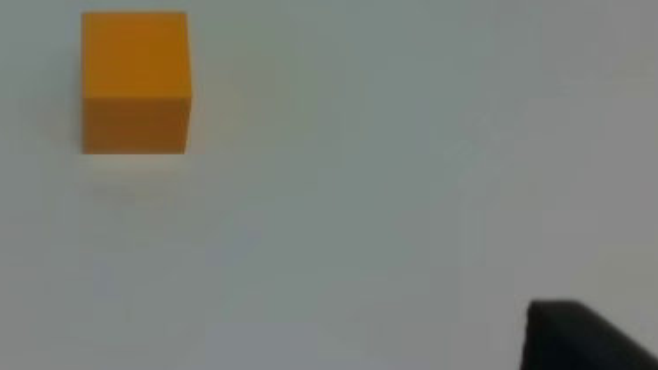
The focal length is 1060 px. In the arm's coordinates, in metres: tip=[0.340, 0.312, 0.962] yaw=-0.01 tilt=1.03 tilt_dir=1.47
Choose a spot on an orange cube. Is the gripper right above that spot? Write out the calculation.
Orange cube: at (137, 95)
Where the gripper would land: below the picture
Gap right in the picture ≈ -0.003 m
Gap up in the picture ≈ 0.167 m
Picture right, in the arm's axes = (cos(yaw), sin(yaw)) = (cos(-0.01), sin(-0.01)) = (1.000, -0.010)
Picture up, in the arm's axes = (-sin(yaw), cos(yaw)) = (0.010, 1.000)
Move = gap right · picture right + gap up · picture up = -0.003 · (1.000, -0.010) + 0.167 · (0.010, 1.000) = (-0.001, 0.167) m
New position = tip + move = (0.340, 0.312) + (-0.001, 0.167) = (0.339, 0.479) m
Distance to move = √((-0.001)² + 0.167²) = 0.167 m
Lined up (within 0.02 m)? 0.167 ≥ 0.02, so no
